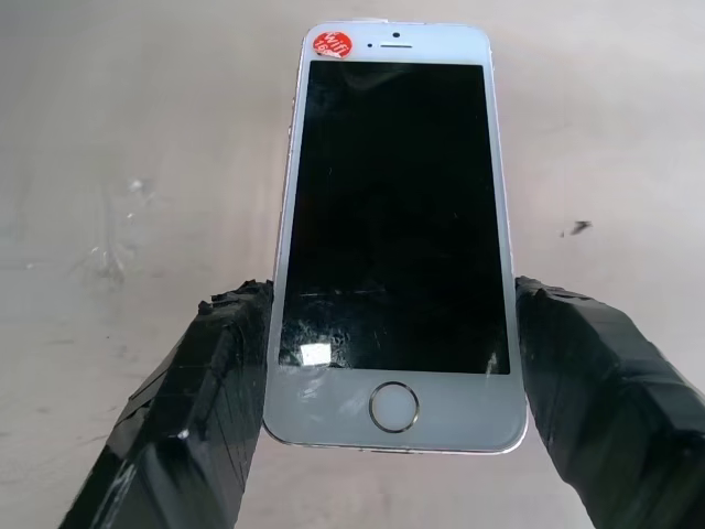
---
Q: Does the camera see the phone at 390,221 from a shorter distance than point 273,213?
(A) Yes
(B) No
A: A
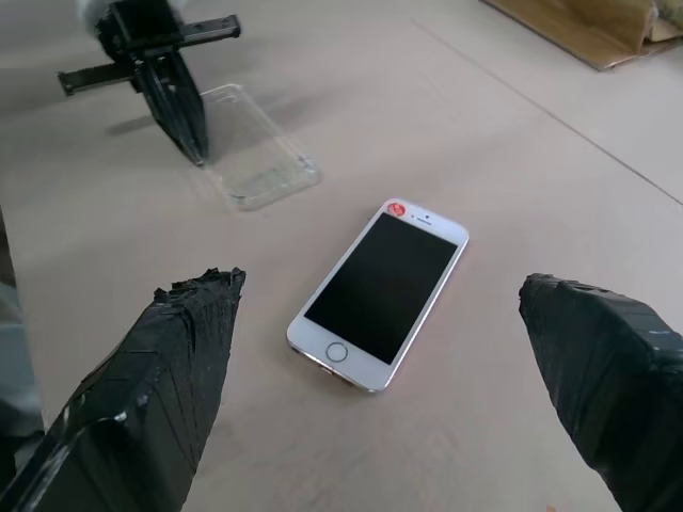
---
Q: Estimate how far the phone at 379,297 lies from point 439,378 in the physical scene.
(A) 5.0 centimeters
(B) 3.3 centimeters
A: A
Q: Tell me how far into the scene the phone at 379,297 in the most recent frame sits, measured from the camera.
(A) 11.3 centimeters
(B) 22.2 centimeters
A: B
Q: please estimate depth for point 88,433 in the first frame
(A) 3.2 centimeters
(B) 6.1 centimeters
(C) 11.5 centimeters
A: C
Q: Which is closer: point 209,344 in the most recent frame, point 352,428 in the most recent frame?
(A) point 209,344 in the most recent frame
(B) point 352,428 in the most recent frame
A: A
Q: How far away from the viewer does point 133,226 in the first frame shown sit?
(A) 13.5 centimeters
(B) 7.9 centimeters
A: A
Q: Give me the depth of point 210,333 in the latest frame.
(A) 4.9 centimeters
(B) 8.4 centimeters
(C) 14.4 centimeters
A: B
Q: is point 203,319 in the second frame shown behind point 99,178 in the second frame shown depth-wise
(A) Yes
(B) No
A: B
